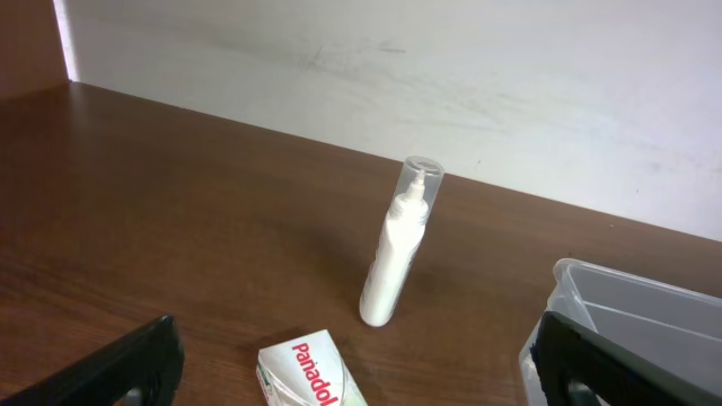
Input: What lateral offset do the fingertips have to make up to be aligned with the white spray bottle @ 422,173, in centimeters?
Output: right 4.2 cm
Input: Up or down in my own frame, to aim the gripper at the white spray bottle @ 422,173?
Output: down
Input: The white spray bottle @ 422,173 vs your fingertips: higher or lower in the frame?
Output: higher
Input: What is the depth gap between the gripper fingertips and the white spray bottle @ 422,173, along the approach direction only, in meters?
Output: ~0.169 m
